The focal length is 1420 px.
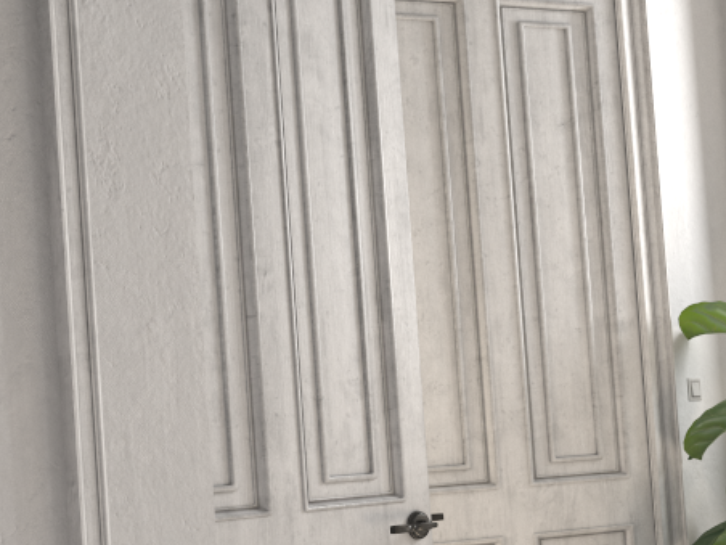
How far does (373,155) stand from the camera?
408 centimetres

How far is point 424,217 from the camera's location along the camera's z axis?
15.2ft

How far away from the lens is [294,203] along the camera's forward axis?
3.86 metres

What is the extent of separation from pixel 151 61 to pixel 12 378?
88 centimetres

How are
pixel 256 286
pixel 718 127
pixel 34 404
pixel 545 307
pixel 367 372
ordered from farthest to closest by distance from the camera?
pixel 718 127 > pixel 545 307 > pixel 367 372 > pixel 256 286 > pixel 34 404

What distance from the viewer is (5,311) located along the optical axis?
3.17 meters

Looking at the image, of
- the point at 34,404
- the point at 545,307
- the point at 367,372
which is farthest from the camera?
the point at 545,307

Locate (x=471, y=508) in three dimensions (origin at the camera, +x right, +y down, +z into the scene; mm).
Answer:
(347, 756, 4514)

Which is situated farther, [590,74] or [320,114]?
[590,74]

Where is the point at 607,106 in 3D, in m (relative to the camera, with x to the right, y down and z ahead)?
(0.84, -0.56, 4.90)

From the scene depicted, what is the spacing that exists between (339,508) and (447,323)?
1.00 meters

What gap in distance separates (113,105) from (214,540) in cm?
107

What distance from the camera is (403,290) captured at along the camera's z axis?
13.4 ft

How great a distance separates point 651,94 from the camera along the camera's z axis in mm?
4957

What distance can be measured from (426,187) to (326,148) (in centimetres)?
74

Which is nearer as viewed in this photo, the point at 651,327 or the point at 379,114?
the point at 379,114

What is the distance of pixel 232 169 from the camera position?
372cm

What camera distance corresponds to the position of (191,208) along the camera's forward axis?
11.7 feet

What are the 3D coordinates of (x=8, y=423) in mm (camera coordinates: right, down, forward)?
(-771, 331, 3129)

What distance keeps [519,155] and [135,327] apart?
5.96ft

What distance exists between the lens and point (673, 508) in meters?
4.77

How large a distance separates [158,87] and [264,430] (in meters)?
0.89

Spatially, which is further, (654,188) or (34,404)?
(654,188)
